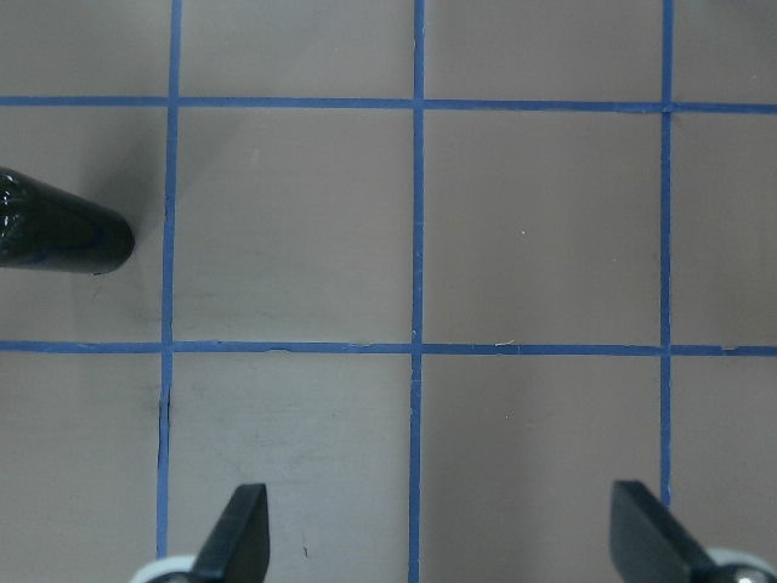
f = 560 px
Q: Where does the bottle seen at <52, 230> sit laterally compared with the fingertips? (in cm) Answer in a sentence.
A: The horizontal offset in the image from the tool tip to the bottle seen at <52, 230> is 26.7 cm left.
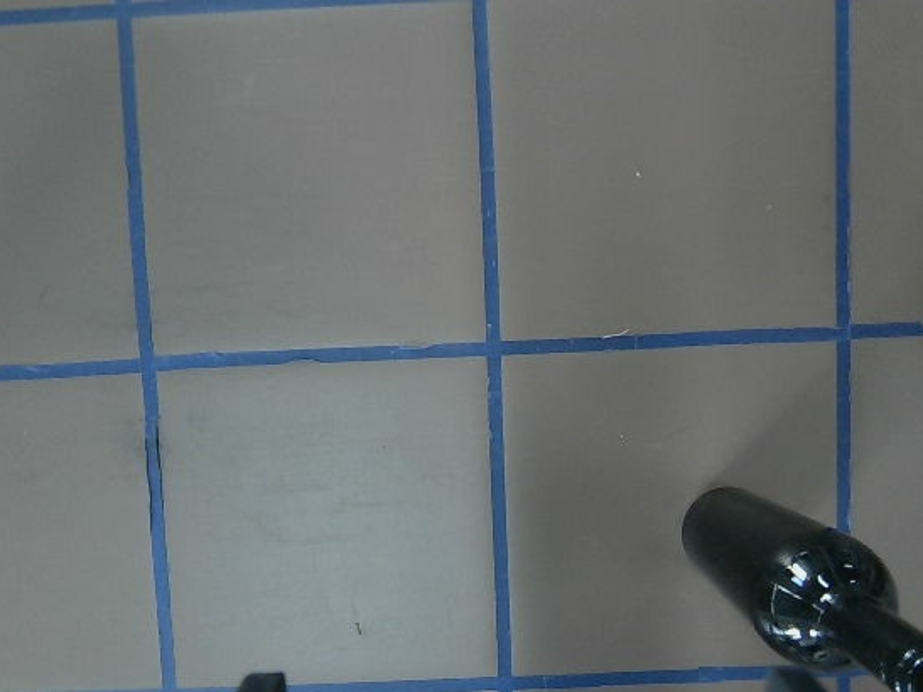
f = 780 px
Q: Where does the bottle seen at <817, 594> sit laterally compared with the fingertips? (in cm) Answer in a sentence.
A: The horizontal offset in the image from the tool tip to the bottle seen at <817, 594> is 15.9 cm right.
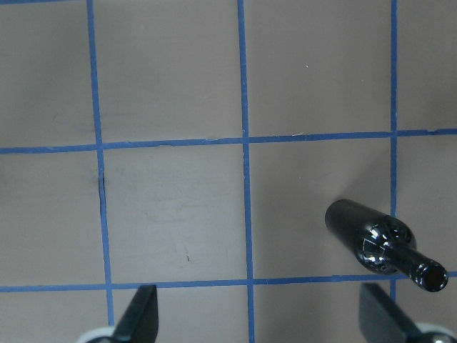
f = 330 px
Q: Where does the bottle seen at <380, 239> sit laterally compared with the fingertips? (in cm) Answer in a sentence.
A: The horizontal offset in the image from the tool tip to the bottle seen at <380, 239> is 15.8 cm right.
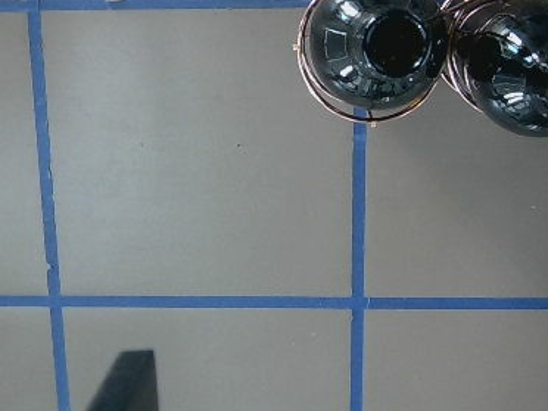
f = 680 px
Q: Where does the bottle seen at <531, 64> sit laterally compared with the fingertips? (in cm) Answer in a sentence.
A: The horizontal offset in the image from the tool tip to the bottle seen at <531, 64> is 9.1 cm right.
